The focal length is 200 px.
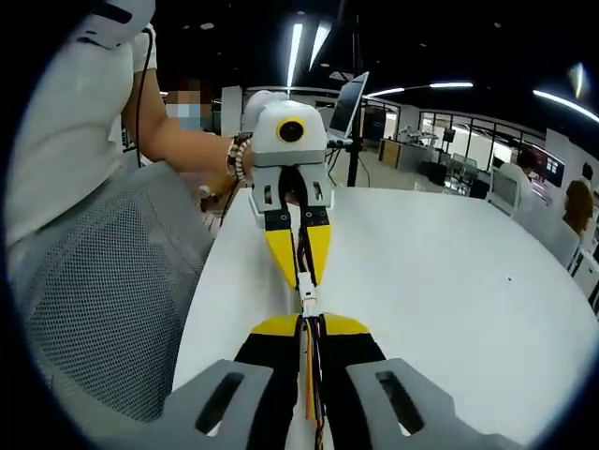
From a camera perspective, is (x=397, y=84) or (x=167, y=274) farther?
(x=397, y=84)

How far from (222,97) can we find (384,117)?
5.26m

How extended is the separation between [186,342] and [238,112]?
22.334 feet

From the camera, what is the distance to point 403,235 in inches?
15.40

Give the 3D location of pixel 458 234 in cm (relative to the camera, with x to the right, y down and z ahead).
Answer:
(39.6, 1.6, 40.6)

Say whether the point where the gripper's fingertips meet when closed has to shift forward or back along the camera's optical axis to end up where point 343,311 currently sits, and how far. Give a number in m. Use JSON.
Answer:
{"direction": "forward", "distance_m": 0.098}

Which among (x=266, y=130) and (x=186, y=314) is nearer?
(x=266, y=130)

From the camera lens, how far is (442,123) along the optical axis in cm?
471.1

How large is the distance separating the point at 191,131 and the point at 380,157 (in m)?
5.71

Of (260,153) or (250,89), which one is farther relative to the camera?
(250,89)

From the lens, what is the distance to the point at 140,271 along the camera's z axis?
171 mm

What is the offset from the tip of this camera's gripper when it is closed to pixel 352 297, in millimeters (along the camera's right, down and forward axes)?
(50, 36, 119)

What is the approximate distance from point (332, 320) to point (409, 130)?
248.79 inches

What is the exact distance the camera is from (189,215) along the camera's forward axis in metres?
0.30

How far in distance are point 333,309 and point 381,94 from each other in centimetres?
701.9

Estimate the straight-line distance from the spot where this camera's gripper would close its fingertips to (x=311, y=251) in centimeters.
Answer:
4.8

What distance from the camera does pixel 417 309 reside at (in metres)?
0.22

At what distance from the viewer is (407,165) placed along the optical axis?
4.57 meters

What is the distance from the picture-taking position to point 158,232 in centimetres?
21.8

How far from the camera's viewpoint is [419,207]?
540 mm

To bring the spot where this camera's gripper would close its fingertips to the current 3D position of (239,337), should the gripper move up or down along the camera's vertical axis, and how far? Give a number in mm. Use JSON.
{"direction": "down", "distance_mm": 64}

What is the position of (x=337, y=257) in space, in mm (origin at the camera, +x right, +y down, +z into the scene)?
(51, 47, 320)

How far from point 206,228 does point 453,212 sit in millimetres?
721

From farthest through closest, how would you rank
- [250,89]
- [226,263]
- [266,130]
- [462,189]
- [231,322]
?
1. [250,89]
2. [462,189]
3. [226,263]
4. [231,322]
5. [266,130]

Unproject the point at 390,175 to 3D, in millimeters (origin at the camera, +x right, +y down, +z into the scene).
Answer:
(1874, -1177, 4012)

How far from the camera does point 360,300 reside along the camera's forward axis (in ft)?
0.79

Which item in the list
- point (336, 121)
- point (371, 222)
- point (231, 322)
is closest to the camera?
point (231, 322)
